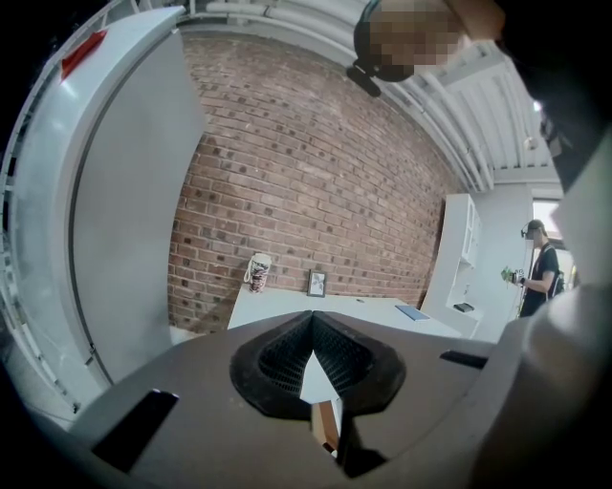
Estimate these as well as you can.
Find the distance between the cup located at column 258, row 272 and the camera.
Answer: It's roughly 24.4 inches from the lens.
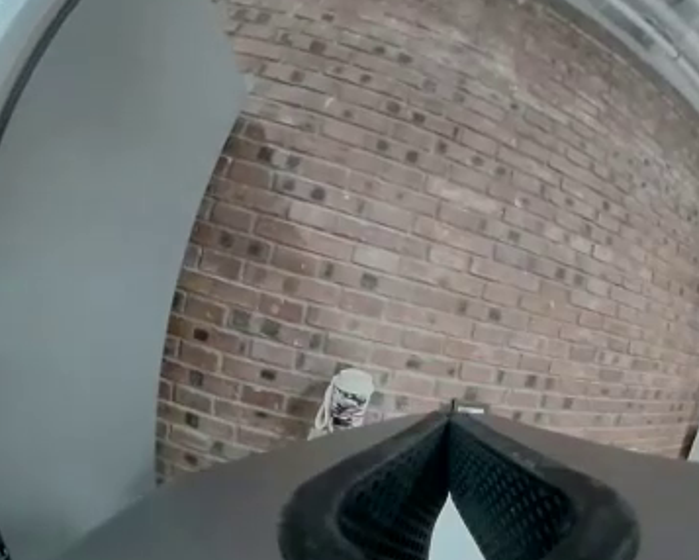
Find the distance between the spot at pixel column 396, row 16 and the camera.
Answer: It's roughly 28.6 inches from the lens.
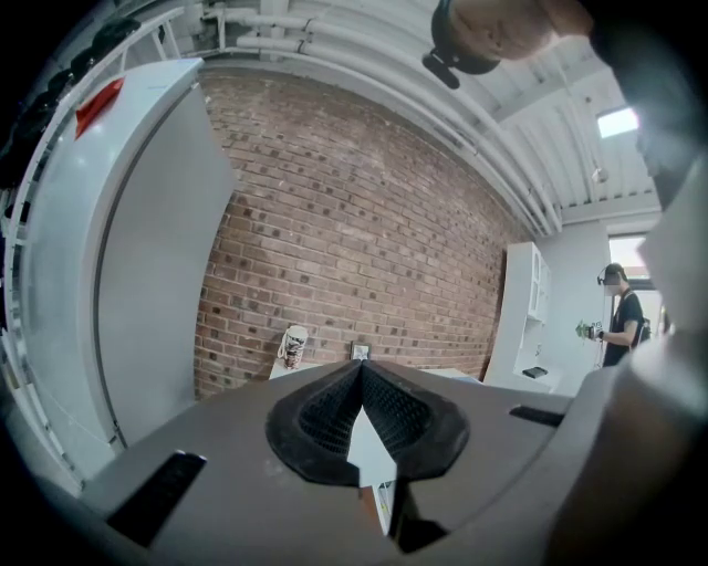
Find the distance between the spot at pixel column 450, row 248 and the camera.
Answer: It's roughly 41.9 inches from the lens.
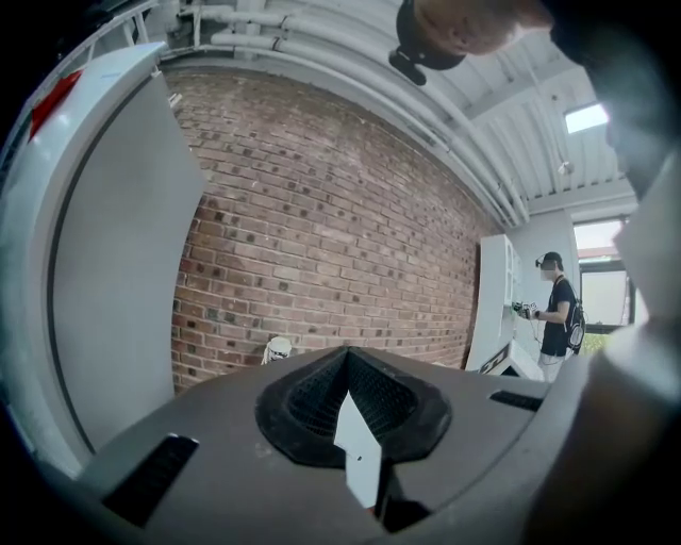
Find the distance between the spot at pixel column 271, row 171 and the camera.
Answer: It's roughly 25.7 inches from the lens.
